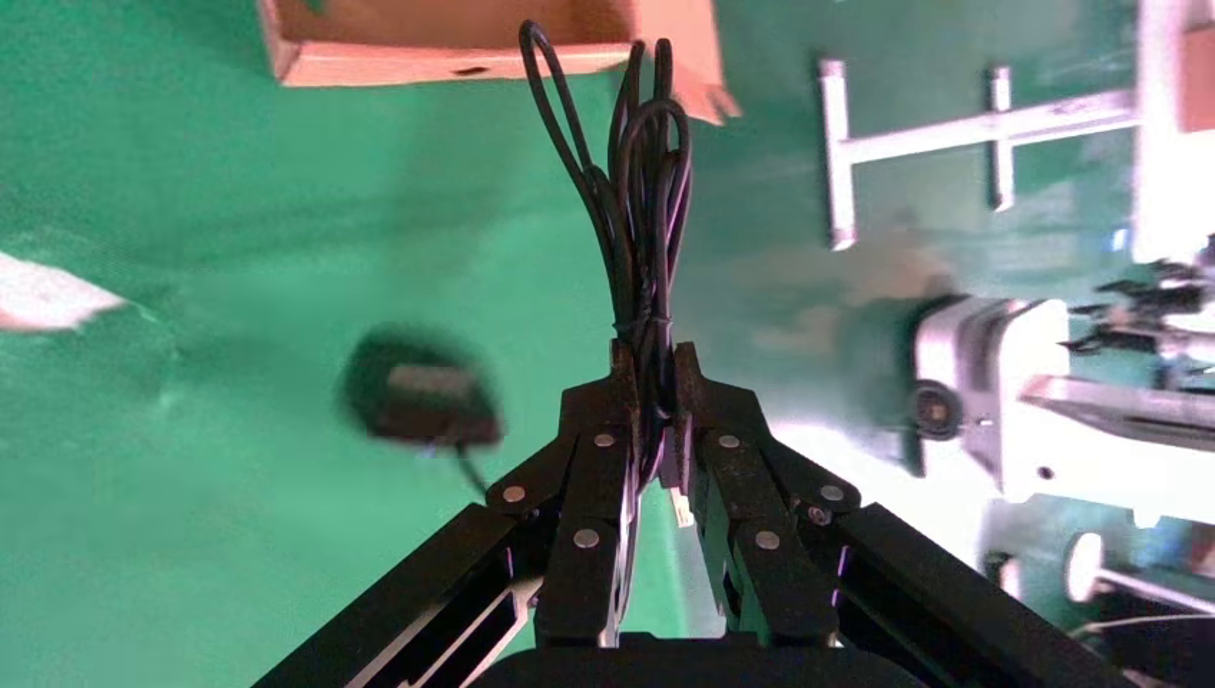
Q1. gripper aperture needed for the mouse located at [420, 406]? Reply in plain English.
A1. 5.9 centimeters, roughly.

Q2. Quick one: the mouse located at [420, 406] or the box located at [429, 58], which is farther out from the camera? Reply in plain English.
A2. The farther one is the mouse.

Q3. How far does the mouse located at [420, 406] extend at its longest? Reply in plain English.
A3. It measures roughly 9.0 centimeters.

